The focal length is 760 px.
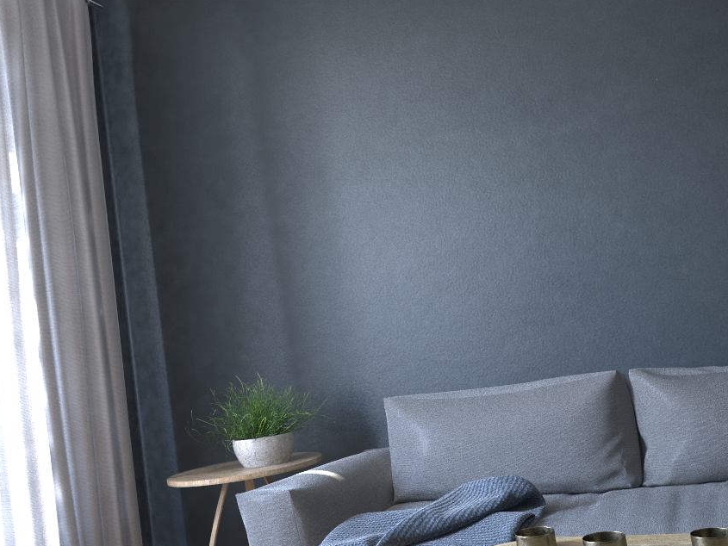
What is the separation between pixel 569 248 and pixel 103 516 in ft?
7.02

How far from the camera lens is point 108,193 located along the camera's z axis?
3763 mm

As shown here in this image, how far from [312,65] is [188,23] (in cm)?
72

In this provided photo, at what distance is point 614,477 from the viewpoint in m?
2.42

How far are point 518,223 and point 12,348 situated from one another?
1969 millimetres

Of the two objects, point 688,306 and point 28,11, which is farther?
point 28,11

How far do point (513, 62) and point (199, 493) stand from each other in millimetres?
2320

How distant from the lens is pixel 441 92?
311cm

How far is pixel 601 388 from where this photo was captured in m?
2.46

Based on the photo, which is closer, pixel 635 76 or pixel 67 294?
pixel 635 76

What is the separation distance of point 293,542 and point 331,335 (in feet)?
3.70

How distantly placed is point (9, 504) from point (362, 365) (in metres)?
1.40

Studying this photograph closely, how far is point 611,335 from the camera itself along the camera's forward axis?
277 cm

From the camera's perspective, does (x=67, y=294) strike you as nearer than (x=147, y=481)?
Yes

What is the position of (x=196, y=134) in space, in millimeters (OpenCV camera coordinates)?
(-784, -645, 3610)

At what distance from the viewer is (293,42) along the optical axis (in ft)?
11.2

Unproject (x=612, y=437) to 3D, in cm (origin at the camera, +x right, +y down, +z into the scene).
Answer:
(81, 53, 244)

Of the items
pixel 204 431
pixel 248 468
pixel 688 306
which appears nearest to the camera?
pixel 688 306

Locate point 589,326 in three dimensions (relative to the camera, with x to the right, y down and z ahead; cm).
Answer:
(84, 20, 281)

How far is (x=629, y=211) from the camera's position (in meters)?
2.77

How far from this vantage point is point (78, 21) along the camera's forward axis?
3478 millimetres

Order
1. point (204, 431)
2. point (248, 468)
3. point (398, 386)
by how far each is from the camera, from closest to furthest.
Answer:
point (248, 468) → point (398, 386) → point (204, 431)

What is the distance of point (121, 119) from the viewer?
381cm
